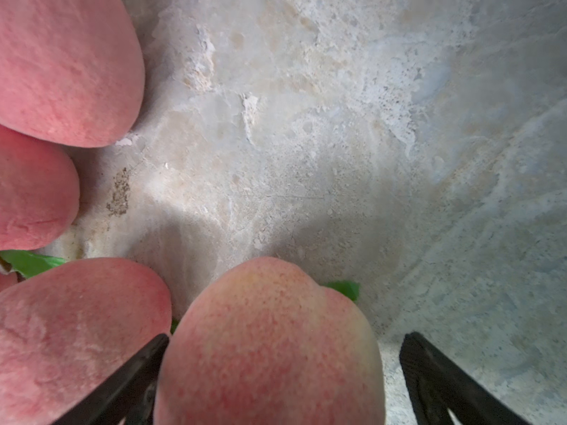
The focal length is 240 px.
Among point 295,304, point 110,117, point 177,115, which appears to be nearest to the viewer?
point 295,304

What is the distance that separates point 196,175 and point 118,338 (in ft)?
0.255

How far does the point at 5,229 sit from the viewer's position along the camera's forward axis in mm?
104

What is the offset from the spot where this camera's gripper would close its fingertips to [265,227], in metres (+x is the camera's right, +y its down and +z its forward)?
(-0.009, -0.042, 0.032)

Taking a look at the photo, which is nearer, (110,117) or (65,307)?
(65,307)

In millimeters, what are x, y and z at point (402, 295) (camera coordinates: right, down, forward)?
(59, 38, 119)

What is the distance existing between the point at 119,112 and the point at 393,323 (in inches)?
6.43

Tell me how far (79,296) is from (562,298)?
0.673 feet

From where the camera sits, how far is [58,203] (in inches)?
4.64

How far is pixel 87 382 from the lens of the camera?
8.4cm

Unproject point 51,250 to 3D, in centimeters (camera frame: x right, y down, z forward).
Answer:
(-14.9, 2.2, 15.1)

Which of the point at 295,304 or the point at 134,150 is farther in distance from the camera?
the point at 134,150

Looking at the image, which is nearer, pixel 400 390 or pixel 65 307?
pixel 65 307

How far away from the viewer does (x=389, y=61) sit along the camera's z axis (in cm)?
11.2

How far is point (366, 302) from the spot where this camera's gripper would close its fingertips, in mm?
50

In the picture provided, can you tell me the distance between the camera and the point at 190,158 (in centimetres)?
13.2

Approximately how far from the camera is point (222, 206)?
5.14 inches

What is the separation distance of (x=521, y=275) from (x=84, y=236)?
0.236 metres

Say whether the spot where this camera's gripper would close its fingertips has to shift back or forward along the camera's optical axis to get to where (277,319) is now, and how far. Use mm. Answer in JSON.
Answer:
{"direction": "back", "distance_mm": 21}

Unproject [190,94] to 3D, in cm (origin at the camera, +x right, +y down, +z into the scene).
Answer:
(-5.1, -6.1, 12.9)

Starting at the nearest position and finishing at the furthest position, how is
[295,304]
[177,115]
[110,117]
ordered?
1. [295,304]
2. [110,117]
3. [177,115]

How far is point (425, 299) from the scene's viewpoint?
0.385 feet

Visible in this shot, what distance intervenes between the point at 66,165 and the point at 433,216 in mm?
188

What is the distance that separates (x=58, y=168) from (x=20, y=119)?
0.089 feet

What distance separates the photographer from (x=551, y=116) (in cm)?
10.3

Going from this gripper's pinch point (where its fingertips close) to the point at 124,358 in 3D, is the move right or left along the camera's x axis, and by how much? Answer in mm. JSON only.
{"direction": "left", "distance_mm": 62}

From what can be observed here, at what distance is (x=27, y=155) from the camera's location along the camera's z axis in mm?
107
